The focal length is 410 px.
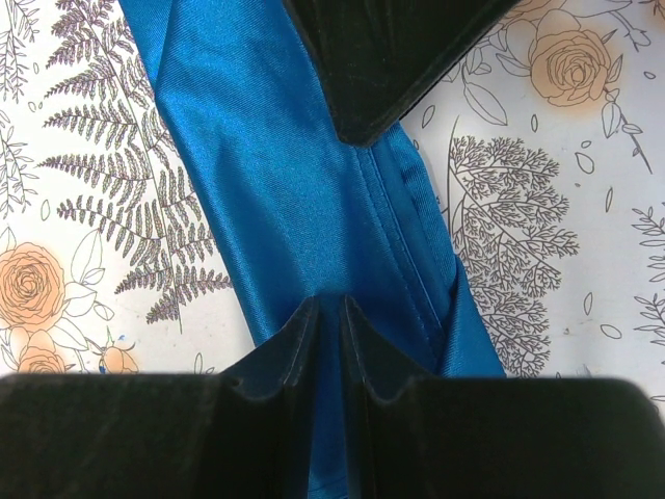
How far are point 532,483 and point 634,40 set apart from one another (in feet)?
0.55

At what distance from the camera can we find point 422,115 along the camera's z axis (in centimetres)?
15.1

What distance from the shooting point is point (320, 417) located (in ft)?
0.50

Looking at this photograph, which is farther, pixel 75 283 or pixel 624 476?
pixel 75 283

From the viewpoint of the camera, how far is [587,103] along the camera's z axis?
14.1 cm

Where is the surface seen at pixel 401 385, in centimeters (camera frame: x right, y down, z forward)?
(1.2, 2.3, 7.3)

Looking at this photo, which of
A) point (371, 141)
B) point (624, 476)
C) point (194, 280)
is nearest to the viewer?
point (624, 476)

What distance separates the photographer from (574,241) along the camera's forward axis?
0.14 meters

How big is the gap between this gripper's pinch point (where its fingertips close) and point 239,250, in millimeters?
39

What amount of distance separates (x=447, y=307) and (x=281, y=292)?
2.35 inches

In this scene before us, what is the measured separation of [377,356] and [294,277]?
6.6cm

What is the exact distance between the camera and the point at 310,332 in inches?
4.38

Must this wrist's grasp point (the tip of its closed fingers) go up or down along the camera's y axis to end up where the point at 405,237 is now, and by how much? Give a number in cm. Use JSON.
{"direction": "up", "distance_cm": 2.5}

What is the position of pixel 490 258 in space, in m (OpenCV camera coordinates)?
(0.057, 0.002, 0.148)

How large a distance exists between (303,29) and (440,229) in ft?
0.26

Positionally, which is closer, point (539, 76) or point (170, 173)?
point (539, 76)

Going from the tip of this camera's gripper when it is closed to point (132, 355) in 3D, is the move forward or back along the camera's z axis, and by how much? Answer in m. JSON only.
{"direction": "forward", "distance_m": 0.025}

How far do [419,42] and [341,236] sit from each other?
0.221 ft

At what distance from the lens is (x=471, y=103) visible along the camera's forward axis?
0.484 ft

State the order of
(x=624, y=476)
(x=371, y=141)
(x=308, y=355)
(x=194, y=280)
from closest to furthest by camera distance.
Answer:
1. (x=624, y=476)
2. (x=308, y=355)
3. (x=371, y=141)
4. (x=194, y=280)

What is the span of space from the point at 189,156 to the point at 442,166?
0.312 feet

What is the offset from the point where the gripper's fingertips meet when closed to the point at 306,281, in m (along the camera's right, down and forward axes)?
(-0.008, -0.009, 0.000)

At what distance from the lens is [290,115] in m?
0.14

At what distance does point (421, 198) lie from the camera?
0.14m

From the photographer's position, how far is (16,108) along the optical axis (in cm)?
18.1

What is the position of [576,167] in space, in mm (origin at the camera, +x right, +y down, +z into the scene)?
(85, -30, 142)
